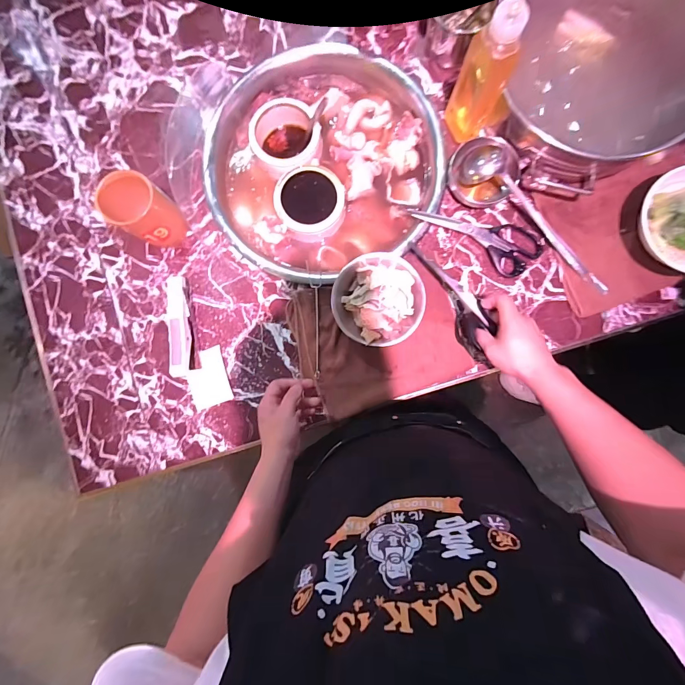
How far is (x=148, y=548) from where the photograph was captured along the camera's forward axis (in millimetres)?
1382

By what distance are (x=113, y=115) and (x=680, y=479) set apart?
100.2cm

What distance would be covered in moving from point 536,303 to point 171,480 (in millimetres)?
1429

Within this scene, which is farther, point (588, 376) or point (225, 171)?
point (588, 376)

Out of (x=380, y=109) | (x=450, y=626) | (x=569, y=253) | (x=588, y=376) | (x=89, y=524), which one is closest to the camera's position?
(x=450, y=626)

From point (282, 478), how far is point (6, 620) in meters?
1.845

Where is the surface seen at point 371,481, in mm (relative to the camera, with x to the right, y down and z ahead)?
(31, 147, 364)

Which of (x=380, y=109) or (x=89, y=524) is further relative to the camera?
(x=89, y=524)

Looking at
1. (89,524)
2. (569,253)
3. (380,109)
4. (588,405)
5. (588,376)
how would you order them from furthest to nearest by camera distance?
(89,524) > (588,376) > (380,109) > (569,253) > (588,405)

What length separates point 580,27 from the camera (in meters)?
0.629

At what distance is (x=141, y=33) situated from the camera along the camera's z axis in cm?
66.0

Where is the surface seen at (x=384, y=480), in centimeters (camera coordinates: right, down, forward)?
(4.4, 14.5, 36.2)

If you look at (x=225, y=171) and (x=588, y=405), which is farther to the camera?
(x=225, y=171)

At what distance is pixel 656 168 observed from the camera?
0.599 m

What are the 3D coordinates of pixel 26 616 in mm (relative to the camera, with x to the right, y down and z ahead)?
(-1285, 1114, 1408)

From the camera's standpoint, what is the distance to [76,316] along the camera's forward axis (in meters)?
0.641

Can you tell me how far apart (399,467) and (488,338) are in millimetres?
254

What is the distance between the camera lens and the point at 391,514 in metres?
0.287

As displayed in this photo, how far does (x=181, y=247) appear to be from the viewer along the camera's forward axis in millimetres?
634

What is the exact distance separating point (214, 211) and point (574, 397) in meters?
0.642

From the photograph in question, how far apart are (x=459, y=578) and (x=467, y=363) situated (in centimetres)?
43.1

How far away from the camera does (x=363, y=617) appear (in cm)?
20.9

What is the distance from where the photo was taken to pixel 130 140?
65.3 centimetres
